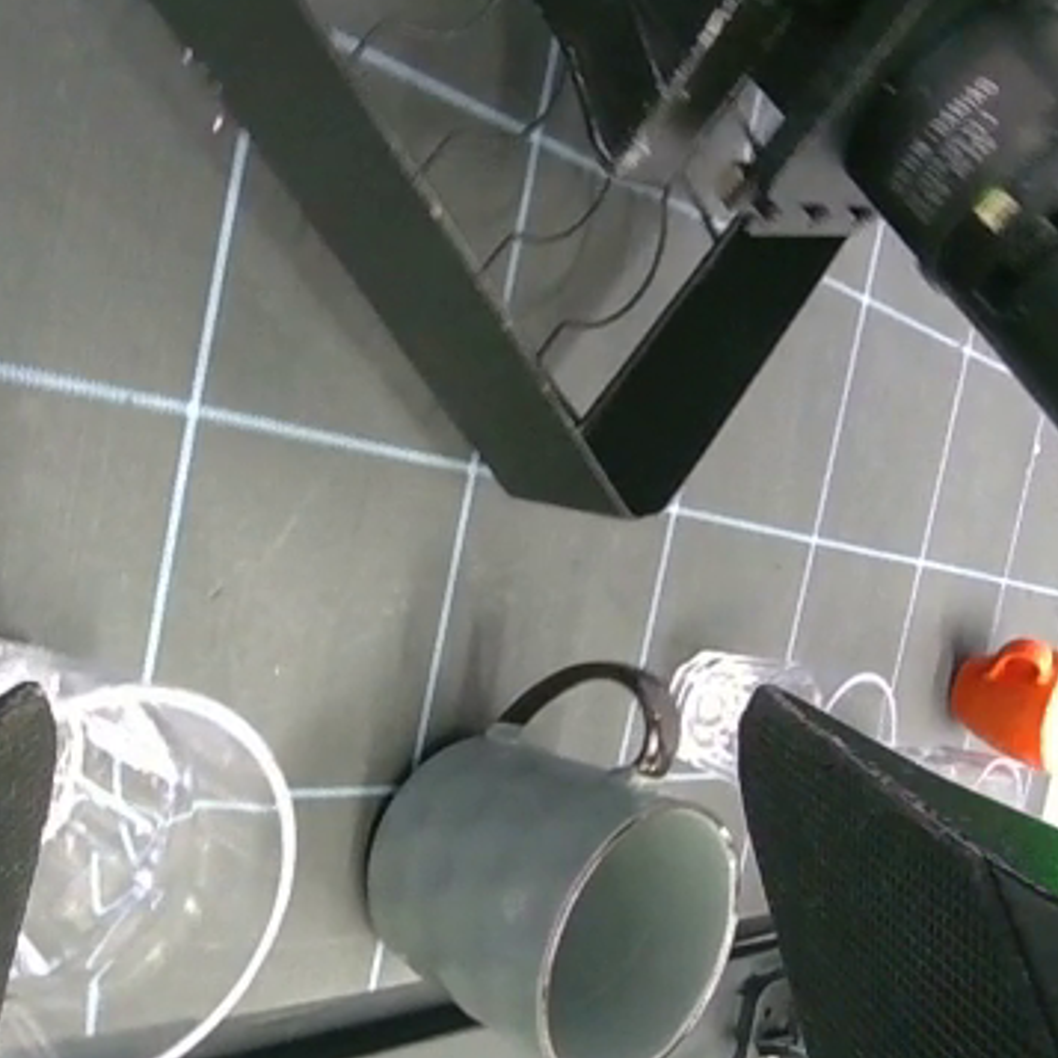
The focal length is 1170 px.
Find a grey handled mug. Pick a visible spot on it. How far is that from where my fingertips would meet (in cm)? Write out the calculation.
Where the fingertips would meet: at (394, 718), depth ≈ 14.9 cm
Grey handled mug: at (546, 887), depth ≈ 32.0 cm
Forward = object depth - fingertip depth = 32.0 - 14.9 = 17.1 cm
Right of the fingertips ≈ 3.8 cm
Down from the fingertips ≈ 6.8 cm
Distance = √(forward² + right² + down²) = √(17.1² + 3.8² + 6.8²) = 18.8 cm
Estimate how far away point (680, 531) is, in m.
0.46
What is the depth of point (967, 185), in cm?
24.6
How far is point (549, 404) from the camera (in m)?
0.30
